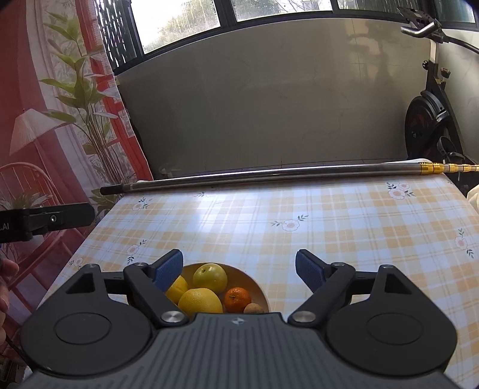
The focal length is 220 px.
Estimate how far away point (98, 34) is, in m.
0.685
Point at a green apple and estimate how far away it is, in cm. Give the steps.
Pixel: (210, 276)
Edges: (194, 273), (227, 281)
Size in pixels = sqrt((227 - 194)**2 + (281 - 273)**2) = 34 px
True size ~ 4.6 cm
Depth = focal length * true size / size in pixels = 220 * 4.6 / 34 = 29.8 cm
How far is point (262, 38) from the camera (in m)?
1.088
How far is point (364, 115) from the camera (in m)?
1.214
